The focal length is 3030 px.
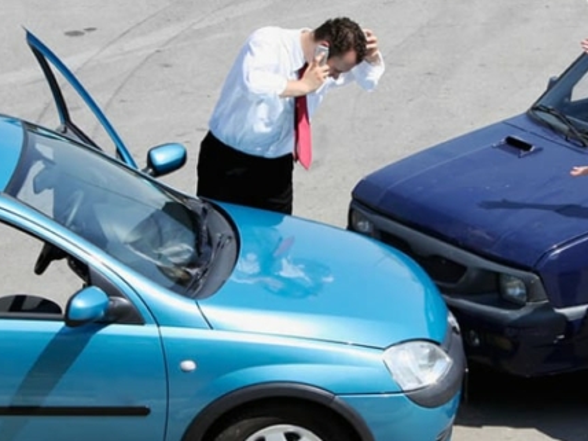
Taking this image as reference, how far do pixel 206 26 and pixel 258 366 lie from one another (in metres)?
17.5

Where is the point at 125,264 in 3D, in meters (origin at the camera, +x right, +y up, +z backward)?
(-0.62, -0.16, -11.24)

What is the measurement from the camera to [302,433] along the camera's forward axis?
1118cm

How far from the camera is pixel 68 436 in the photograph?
36.2 ft

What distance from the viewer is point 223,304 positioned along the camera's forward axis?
440 inches

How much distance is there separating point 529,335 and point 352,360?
81.4 inches

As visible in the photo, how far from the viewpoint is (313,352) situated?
10987 millimetres

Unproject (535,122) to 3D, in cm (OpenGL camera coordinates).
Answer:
(126, 51, -1581)

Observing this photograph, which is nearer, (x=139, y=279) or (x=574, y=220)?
(x=139, y=279)

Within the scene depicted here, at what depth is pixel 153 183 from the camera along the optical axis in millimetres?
13179

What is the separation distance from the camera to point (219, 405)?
10958 millimetres

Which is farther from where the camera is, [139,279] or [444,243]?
[444,243]

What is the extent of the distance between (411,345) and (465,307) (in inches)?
74.9

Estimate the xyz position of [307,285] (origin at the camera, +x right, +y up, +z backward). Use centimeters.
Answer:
(5, -25, -1182)

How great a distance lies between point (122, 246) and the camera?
11.6 meters

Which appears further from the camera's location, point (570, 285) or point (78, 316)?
point (570, 285)

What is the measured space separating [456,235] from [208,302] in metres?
2.76

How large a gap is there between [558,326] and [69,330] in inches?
114

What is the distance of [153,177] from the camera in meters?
13.6

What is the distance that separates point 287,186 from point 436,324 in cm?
358

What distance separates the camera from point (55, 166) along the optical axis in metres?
12.3
